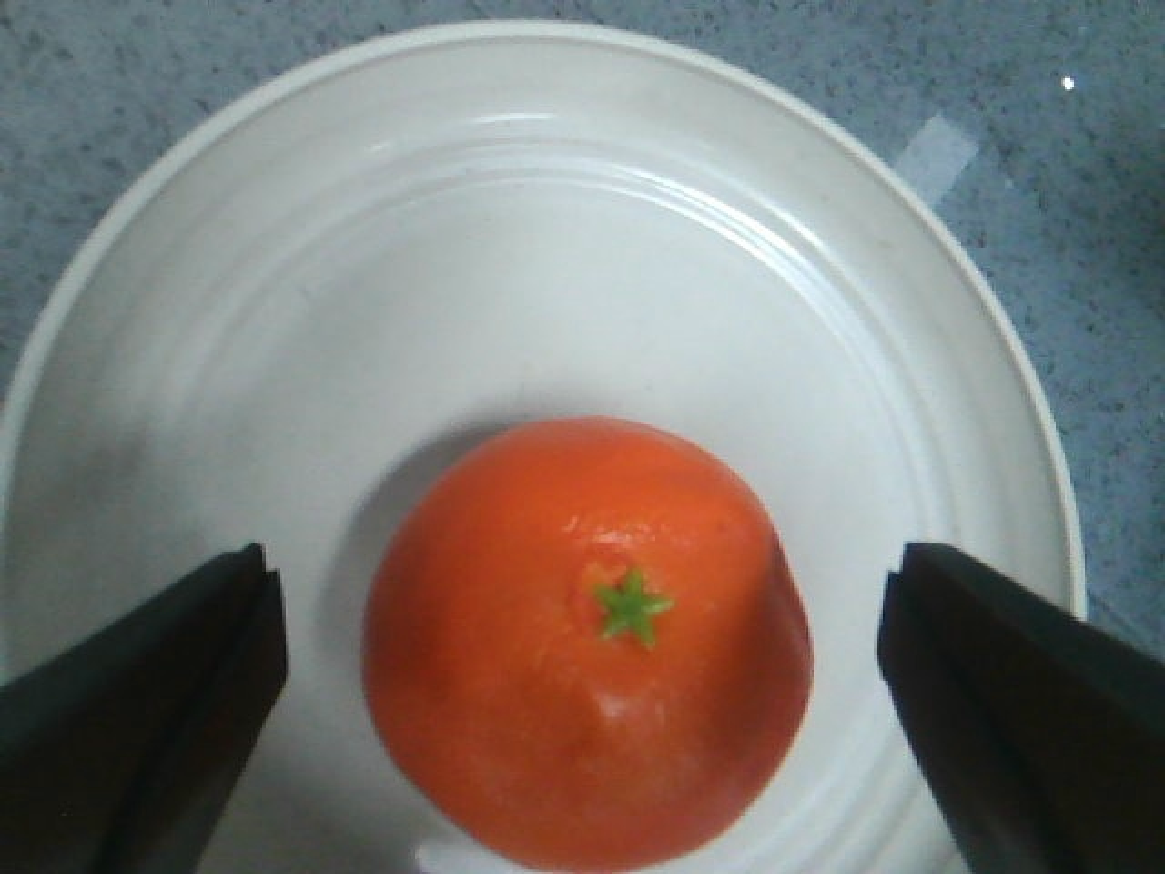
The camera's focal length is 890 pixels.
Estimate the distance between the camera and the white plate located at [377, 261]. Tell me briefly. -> 7.1 inches.
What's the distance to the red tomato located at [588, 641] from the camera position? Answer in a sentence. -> That's 4.6 inches.
